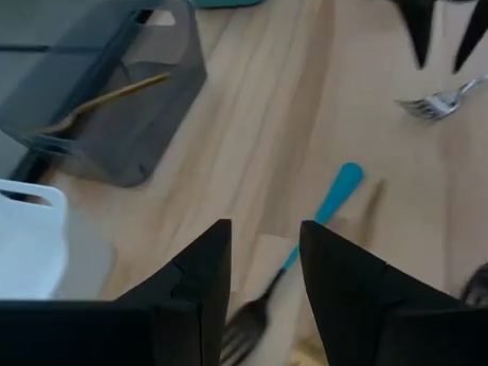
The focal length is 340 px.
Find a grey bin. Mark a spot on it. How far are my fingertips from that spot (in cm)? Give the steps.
Where the fingertips would meet: pixel (272, 239), depth ≈ 11.0 cm
Grey bin: pixel (114, 51), depth ≈ 44.1 cm
Ahead = object depth - fingertip depth = 44.1 - 11.0 = 33.1 cm
Right of the fingertips ≈ -17.3 cm
Down from the fingertips ≈ -18.5 cm
Straight-line distance = √(ahead² + right² + down²) = √(33.1² + (-17.3)² + (-18.5)²) = 41.7 cm
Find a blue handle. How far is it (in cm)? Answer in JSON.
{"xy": [349, 176], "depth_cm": 28.9}
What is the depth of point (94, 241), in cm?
26.8
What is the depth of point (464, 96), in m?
0.313
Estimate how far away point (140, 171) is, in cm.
32.5
